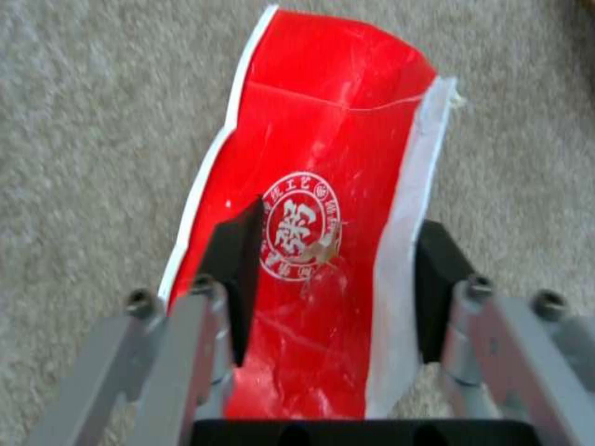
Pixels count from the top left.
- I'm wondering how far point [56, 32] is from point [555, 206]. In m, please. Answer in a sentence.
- From point [555, 206] to point [56, 32] it is 0.304 m.
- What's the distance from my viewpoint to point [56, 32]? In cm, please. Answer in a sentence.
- From where the picture was taken, point [56, 32] is about 15.1 cm away.
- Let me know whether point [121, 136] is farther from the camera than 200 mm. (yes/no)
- No.
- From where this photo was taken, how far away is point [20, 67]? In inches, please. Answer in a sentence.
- The camera sees point [20, 67] at a depth of 5.7 in.
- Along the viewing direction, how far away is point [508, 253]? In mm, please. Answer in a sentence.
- Measured from the camera, point [508, 253] is 188 mm away.
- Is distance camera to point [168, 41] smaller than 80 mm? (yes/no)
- No.
